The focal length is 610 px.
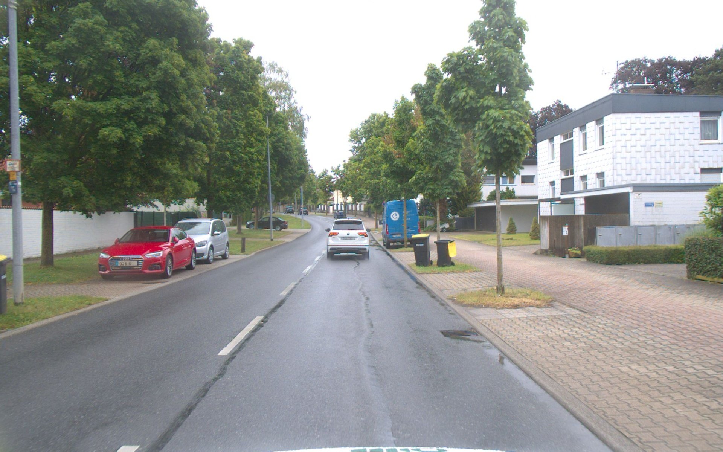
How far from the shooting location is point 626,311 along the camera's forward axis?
962 cm

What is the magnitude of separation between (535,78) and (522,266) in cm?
805

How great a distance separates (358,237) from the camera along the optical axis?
2490 centimetres

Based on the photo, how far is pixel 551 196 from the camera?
41100 millimetres

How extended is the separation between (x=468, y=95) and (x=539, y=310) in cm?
409

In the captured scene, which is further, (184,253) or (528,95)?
(184,253)

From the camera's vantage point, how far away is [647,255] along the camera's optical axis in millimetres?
17983

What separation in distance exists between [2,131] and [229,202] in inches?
888

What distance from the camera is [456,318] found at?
32.7ft

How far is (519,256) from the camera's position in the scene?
2369cm

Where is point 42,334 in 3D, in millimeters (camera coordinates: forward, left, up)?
(8496, 4538, -1497)

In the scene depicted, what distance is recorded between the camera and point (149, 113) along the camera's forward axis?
17029 millimetres

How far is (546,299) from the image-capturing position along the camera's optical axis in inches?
443

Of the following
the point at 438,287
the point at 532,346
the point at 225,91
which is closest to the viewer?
the point at 532,346

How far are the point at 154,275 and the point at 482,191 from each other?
62.1 meters

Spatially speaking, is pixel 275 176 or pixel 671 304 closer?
pixel 671 304

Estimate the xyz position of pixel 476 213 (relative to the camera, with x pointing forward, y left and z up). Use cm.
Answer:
(6066, -1090, 82)

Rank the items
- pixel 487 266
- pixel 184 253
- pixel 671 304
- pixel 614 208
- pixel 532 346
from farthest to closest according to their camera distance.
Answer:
pixel 614 208
pixel 487 266
pixel 184 253
pixel 671 304
pixel 532 346

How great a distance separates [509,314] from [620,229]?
46.4 feet

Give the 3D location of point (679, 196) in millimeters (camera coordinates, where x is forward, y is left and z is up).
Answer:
(23395, -12013, 968)

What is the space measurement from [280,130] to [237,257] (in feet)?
79.9

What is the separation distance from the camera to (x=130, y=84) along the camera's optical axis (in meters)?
16.8

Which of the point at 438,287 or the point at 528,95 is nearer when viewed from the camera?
the point at 528,95
